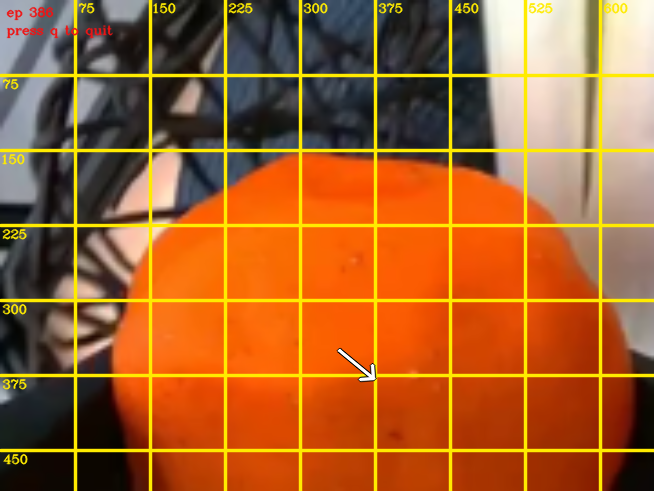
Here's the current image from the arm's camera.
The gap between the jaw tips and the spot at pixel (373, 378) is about 0.037 metres.
